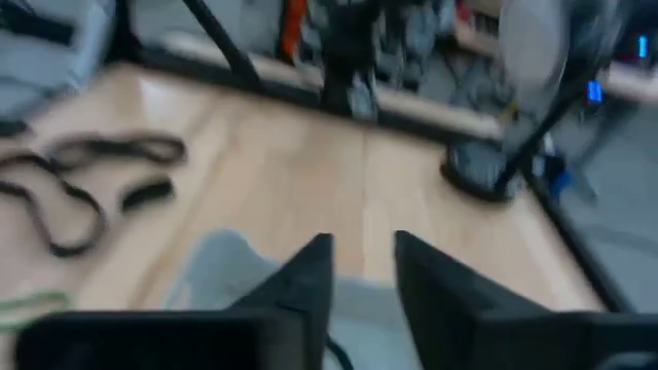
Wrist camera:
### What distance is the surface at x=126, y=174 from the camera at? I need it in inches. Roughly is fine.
15 in

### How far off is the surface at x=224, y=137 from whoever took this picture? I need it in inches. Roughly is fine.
19 in

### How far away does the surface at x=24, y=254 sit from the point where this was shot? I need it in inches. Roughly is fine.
11 in

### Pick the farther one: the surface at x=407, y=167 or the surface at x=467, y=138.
The surface at x=467, y=138

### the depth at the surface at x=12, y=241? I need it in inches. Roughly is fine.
11 in

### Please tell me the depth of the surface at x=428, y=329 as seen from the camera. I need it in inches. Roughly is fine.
3 in

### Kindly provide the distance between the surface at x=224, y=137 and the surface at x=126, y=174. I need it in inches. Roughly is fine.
5 in

